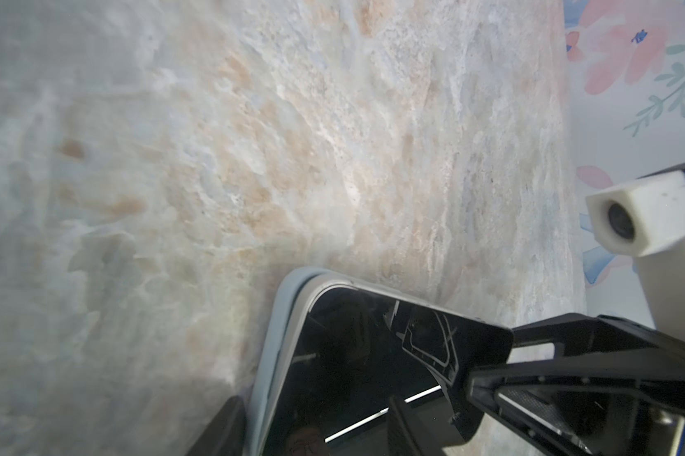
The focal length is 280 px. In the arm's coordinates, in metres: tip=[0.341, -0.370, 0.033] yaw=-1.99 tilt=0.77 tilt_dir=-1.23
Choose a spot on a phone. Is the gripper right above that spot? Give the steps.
Phone: pixel (360, 344)
Where the gripper would land: (306, 406)
Error right in the picture ~ 0.023 m
Error up in the picture ~ 0.018 m
Picture right, in the arm's axes = (cos(yaw), sin(yaw)) = (cos(-1.99), sin(-1.99)) = (-0.407, -0.913)
Picture up, in the arm's axes = (-sin(yaw), cos(yaw)) = (0.913, -0.407)
Move = error right * picture right + error up * picture up = 0.023 * (-0.407, -0.913) + 0.018 * (0.913, -0.407) = (0.007, -0.028) m
New position = tip + move = (0.341, -0.370) + (0.007, -0.028) = (0.348, -0.398) m
Distance to move = sqrt(0.007**2 + (-0.028)**2) = 0.029 m
Lined up (within 0.02 m)? 0.029 >= 0.02, so no
